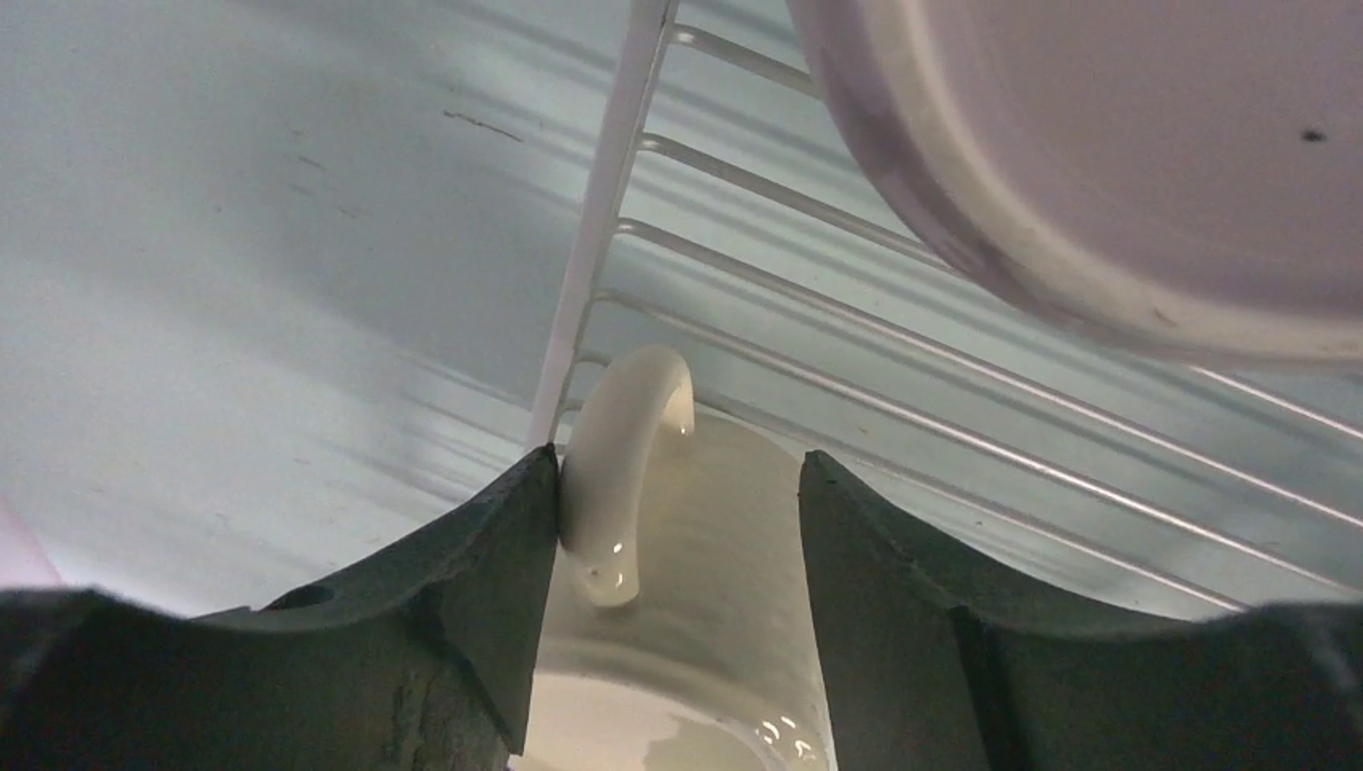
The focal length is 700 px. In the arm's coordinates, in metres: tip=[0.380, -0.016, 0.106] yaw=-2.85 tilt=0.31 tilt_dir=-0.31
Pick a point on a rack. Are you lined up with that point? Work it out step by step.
Rack: pixel (1265, 542)
Where the gripper would land: (756, 249)
Gap right in the image: about 0.194 m
Gap up in the image: about -0.095 m
Image right, in the arm's axes = (cos(yaw), sin(yaw)) = (cos(-2.85), sin(-2.85)) = (-0.958, -0.287)
Image up, in the arm's axes = (-sin(yaw), cos(yaw)) = (0.287, -0.958)
Move = gap right * image right + gap up * image up = 0.194 * (-0.958, -0.287) + (-0.095) * (0.287, -0.958) = (-0.213, 0.035) m
New position = tip + move = (0.380, -0.016) + (-0.213, 0.035) = (0.167, 0.019) m
Length of the move = sqrt((-0.213)^2 + 0.035^2) = 0.216 m
Lined up (within 0.02 m)? 0.216 >= 0.02, so no
